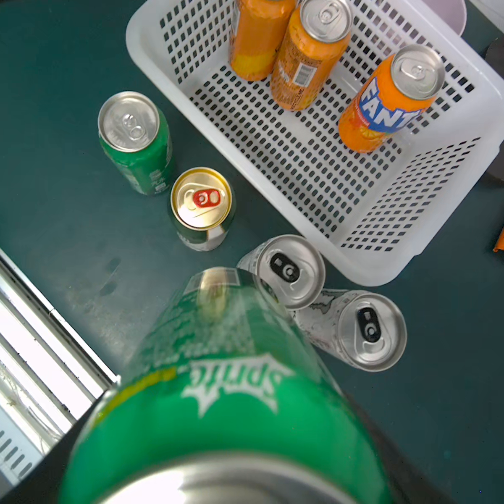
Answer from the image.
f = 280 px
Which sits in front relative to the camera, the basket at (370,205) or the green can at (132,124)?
the green can
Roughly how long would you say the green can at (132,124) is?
0.109 meters
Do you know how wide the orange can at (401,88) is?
0.059 meters
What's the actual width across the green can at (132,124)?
0.062 meters
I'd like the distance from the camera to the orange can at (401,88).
0.276 meters
